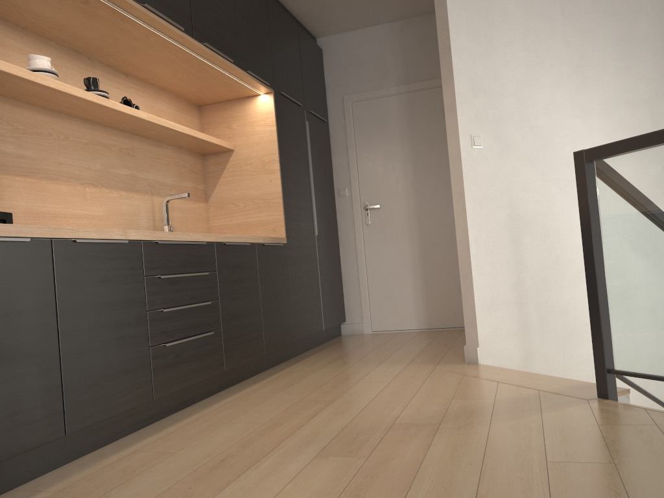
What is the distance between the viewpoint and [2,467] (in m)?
1.81

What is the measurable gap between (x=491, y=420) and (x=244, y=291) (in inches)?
66.6

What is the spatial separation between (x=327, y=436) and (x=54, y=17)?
2.23 m

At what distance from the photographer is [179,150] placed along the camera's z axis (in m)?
3.92

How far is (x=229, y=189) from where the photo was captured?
13.6ft

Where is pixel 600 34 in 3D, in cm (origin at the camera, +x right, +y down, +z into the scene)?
(181, -144, 387)

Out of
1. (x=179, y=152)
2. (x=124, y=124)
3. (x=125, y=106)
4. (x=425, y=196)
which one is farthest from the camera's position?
(x=425, y=196)

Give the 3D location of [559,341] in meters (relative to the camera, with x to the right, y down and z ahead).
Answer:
(1.39, 0.56, 3.52)

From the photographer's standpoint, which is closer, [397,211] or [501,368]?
[501,368]

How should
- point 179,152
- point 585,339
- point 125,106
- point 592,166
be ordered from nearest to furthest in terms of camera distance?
point 592,166 → point 125,106 → point 585,339 → point 179,152

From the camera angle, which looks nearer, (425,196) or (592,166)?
(592,166)

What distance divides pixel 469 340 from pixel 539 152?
1.25 m

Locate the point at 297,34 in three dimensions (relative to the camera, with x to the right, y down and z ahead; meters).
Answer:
(-0.27, -1.73, 4.64)

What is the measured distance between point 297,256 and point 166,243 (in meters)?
1.62

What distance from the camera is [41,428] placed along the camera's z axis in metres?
1.90

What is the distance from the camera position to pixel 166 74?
3.52m

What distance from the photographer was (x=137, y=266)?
2.46 metres

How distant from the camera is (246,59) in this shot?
367 centimetres

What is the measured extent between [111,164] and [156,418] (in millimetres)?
1486

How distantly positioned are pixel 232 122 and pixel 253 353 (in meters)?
1.72

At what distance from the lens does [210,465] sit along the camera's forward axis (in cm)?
191

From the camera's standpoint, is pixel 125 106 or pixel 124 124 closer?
pixel 125 106

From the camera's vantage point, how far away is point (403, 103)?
499 cm
